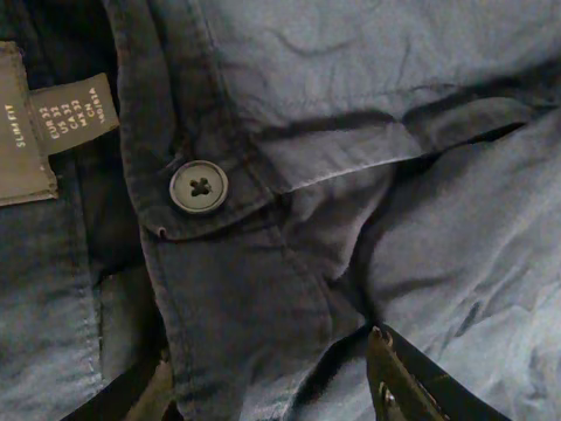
* **camera-nearest of the point at (271,142) and the point at (36,197):** The point at (36,197)
* **the point at (138,142) to the point at (36,197) dist:** 3.1 cm
* **the button @ (200,185) depth:** 10.9 cm
